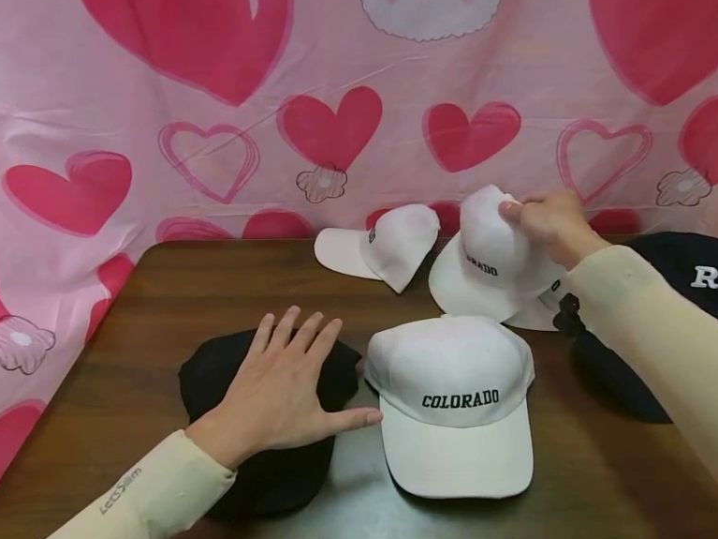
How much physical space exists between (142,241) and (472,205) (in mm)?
560

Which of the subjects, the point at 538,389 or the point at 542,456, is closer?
the point at 542,456

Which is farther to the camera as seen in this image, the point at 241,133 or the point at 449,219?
the point at 449,219

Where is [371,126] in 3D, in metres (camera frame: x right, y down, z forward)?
(0.020, -0.247, 0.681)

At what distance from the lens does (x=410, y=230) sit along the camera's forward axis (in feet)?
2.242

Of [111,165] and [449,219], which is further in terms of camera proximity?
[449,219]

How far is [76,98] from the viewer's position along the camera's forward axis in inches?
21.09

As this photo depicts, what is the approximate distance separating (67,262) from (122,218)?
4.08 inches

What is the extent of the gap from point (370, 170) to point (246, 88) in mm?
235

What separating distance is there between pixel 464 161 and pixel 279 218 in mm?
348

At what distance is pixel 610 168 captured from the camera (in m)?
0.690

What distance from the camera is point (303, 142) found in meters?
0.689

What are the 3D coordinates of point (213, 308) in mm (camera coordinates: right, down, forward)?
(-220, 65, 673)

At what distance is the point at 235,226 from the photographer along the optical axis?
0.815m

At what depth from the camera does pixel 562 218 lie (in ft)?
1.430

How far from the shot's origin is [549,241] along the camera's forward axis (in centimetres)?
44.8

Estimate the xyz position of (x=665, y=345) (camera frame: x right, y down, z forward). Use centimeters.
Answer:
(24.5, 6.7, 33.0)

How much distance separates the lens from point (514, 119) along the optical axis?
67.3 centimetres

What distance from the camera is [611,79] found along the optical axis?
1.959ft

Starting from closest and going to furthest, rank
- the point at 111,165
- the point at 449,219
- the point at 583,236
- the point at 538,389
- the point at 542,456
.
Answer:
the point at 583,236 → the point at 542,456 → the point at 538,389 → the point at 111,165 → the point at 449,219

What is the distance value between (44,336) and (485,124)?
684 millimetres

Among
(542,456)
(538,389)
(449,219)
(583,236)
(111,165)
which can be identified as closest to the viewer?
(583,236)

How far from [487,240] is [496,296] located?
0.099 metres
